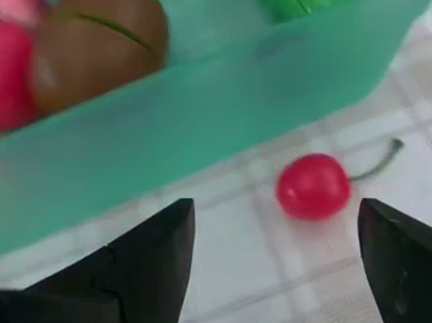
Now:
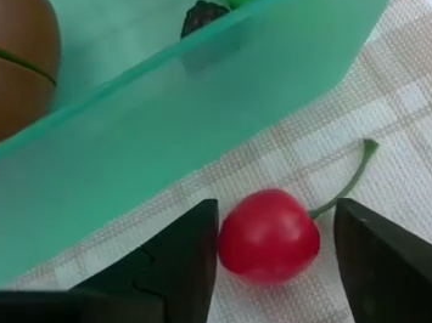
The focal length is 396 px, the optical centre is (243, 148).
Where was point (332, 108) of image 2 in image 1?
[365, 112]
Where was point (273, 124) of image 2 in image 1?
[318, 119]
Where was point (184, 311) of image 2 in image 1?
on the gripper
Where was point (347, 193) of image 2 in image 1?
[373, 173]
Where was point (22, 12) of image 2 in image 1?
[151, 16]
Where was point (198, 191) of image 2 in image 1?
[256, 161]
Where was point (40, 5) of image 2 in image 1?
[161, 15]
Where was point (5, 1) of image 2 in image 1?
[142, 7]
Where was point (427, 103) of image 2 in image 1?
out of view
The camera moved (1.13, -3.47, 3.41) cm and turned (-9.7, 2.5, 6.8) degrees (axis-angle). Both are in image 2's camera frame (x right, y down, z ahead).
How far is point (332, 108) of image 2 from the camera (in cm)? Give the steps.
Match in image 1: (365, 112)
Lens distortion: small
Without the rotation = (365, 112) rotated by (9.7, -2.5, -6.8) degrees = (341, 30)
Shift in y = 30 - 108 = -78 px
Pixels from centre = 30 - 148 = -118 px
Depth = (focal length · move down - pixels from centre · move ahead) / shift = (396 · (-3.47) - (-118) · 3.41) / (-78) = (-1374.12 - (-402.38)) / (-78) = -971.74 / (-78) = 12.5 cm
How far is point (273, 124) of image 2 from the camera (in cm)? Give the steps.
Match in image 1: (318, 119)
Lens distortion: small
Without the rotation = (318, 119) rotated by (9.7, -2.5, -6.8) degrees = (294, 43)
Shift in y = 43 - 124 = -81 px
Pixels from centre = 43 - 148 = -105 px
Depth = (focal length · move down - pixels from centre · move ahead) / shift = (396 · (-3.47) - (-105) · 3.41) / (-81) = (-1374.12 - (-358.05)) / (-81) = -1016.07 / (-81) = 12.5 cm
